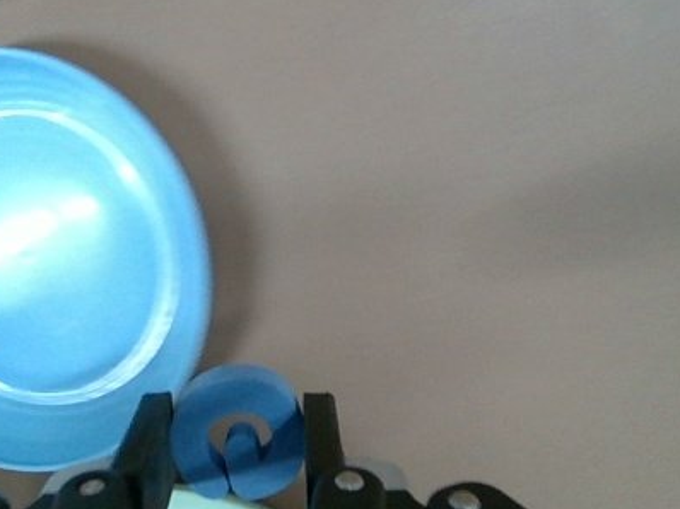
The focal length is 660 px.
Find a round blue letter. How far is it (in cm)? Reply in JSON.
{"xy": [234, 432], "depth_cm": 14.6}
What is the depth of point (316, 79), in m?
0.285
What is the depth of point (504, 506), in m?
0.107
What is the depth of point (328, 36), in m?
0.281
